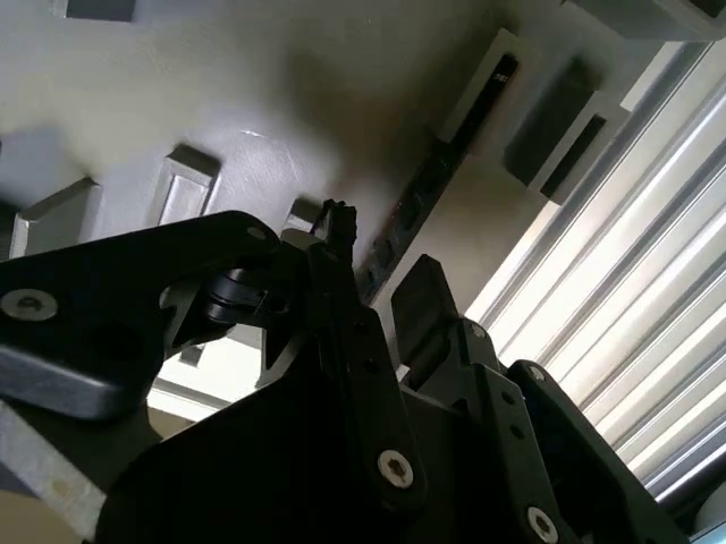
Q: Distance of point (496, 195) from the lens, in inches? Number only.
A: 6.9
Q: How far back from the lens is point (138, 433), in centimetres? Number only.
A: 6.4
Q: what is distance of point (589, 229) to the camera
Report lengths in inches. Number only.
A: 7.5
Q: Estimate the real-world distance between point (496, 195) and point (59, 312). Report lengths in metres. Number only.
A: 0.150
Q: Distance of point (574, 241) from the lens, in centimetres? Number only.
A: 19.4
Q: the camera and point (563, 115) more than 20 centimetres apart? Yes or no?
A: No
